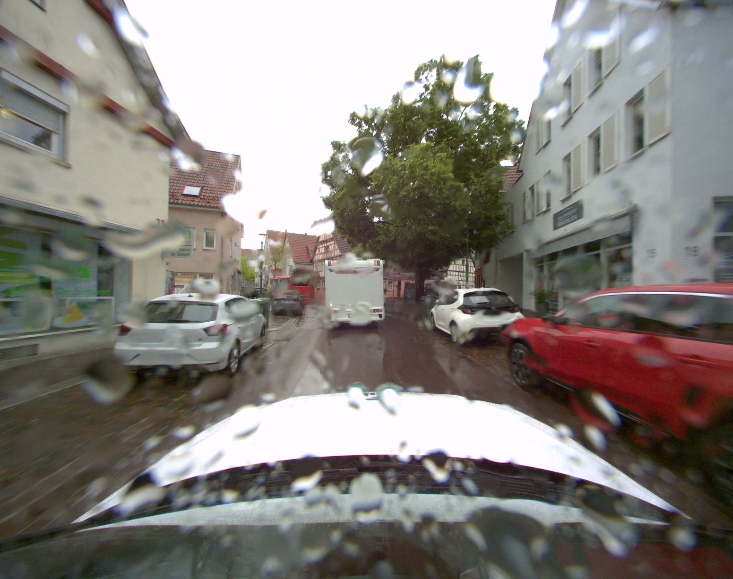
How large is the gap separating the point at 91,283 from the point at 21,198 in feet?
7.45

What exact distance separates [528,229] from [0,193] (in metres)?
15.8

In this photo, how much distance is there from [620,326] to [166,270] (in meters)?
10.5

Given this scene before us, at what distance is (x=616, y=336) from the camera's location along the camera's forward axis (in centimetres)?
260

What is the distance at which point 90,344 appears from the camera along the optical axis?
635 cm

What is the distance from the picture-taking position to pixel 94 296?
6.76m

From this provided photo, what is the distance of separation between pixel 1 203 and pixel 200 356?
175 inches

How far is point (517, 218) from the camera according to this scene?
13809mm

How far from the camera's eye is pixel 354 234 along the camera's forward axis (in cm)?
1708

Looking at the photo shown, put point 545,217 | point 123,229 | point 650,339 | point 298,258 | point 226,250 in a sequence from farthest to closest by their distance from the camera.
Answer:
point 298,258, point 226,250, point 545,217, point 123,229, point 650,339

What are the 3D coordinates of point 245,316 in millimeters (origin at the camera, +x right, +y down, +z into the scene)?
(-2680, 595, 5813)

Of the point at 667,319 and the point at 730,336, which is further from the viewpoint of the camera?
the point at 667,319

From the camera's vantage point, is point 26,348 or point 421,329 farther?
point 421,329

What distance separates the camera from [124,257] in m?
7.34

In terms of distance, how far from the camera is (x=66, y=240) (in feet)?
20.6

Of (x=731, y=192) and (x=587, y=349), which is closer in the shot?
(x=587, y=349)

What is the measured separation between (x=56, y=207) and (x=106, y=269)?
2.70 meters

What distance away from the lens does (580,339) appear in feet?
9.88

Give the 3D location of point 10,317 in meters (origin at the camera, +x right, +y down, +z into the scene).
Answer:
(-6.97, 0.56, 5.29)

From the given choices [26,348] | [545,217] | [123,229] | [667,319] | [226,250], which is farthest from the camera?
[226,250]

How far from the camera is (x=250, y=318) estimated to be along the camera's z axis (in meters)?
6.09

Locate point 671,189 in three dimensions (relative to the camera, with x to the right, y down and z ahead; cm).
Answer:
(618, -200, 565)

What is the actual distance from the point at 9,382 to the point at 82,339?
1.30 metres
